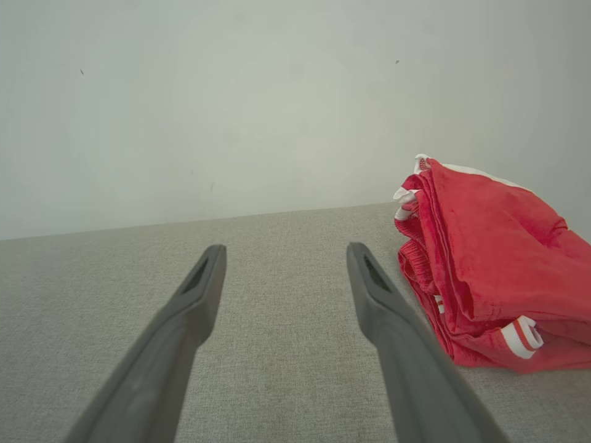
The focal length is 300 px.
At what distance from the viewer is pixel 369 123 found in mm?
598

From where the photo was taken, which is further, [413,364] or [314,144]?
[314,144]

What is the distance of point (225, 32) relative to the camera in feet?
1.756

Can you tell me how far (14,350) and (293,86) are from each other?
0.545m

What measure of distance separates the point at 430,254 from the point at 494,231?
55 mm

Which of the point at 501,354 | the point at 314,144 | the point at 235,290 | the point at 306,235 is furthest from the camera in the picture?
the point at 314,144

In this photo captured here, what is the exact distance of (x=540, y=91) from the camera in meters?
0.575

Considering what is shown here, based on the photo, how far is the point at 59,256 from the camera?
403 millimetres

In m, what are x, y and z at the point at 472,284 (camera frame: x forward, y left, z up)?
(0.195, -0.118, -0.042)

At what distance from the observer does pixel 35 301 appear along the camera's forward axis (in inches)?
12.33

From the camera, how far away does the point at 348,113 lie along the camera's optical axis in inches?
23.24

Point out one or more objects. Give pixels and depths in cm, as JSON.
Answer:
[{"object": "garment", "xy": [506, 271], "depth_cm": 20.6}]

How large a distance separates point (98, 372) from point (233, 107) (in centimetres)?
49.1

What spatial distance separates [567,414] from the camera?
176 millimetres

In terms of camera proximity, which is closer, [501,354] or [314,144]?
[501,354]

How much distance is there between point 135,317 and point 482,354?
11.68 inches

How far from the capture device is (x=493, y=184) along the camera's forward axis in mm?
271

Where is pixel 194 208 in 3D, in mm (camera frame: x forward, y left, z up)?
(665, 224, 28)
